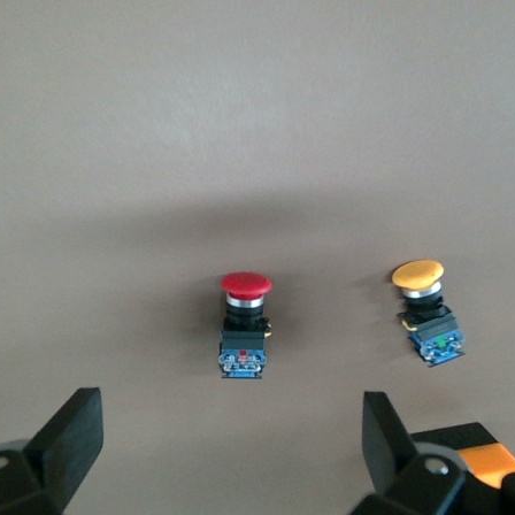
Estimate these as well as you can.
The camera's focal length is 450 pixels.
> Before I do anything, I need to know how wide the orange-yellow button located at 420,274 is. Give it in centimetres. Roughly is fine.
4 cm
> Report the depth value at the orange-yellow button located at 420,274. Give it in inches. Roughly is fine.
14 in
